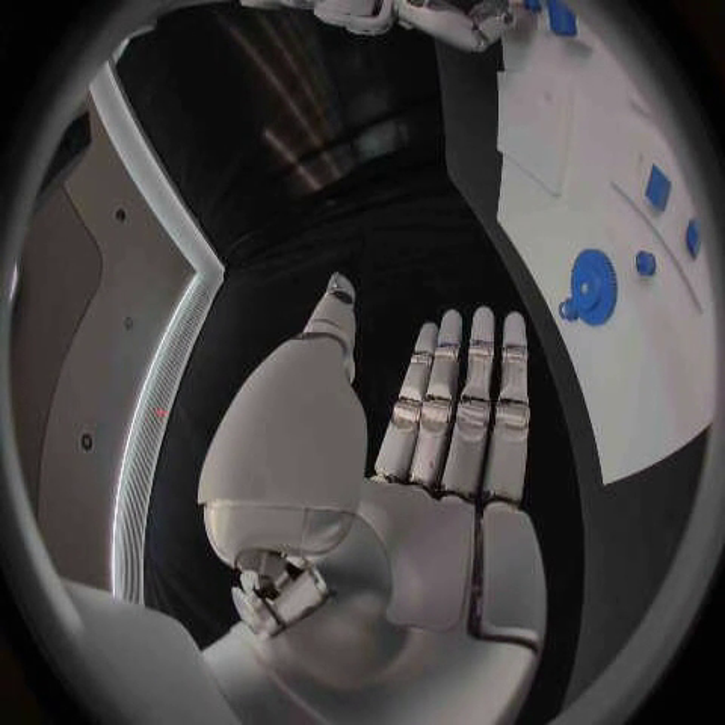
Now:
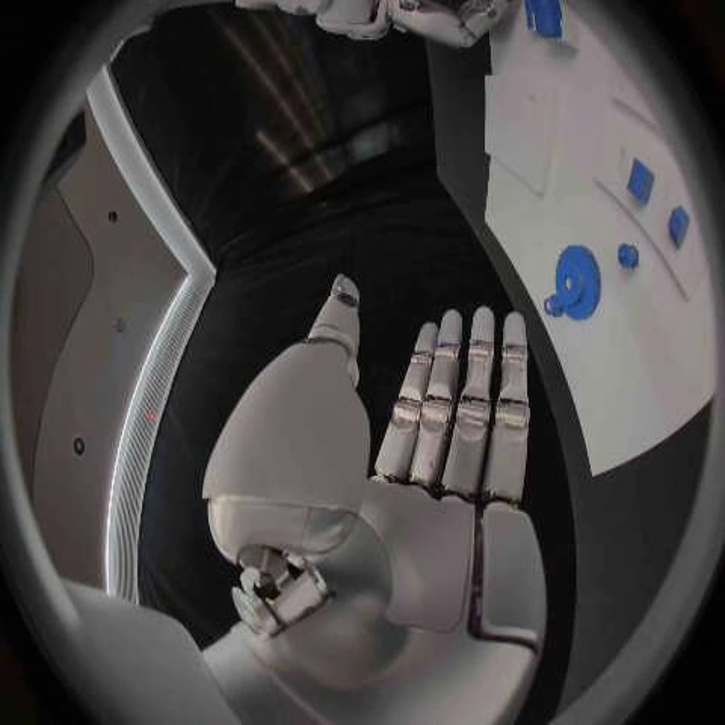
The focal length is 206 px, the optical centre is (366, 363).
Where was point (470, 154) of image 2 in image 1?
[482, 153]
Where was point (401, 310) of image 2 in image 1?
[410, 309]
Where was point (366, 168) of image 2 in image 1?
[374, 166]
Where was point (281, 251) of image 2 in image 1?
[289, 249]
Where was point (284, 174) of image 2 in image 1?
[292, 172]
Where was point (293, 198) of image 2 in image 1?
[301, 196]
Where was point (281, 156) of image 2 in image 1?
[289, 154]
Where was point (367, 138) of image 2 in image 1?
[375, 136]
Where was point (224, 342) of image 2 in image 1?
[232, 339]
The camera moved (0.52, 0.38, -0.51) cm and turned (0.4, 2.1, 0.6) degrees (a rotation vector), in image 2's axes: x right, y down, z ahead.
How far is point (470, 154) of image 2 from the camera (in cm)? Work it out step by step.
In image 1: (482, 153)
Lens distortion: too large to triangulate
Depth by eye ≈ 31.0 cm
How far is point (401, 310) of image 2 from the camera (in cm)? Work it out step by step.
In image 1: (410, 309)
Lens distortion: too large to triangulate
Depth by eye ≈ 86.1 cm
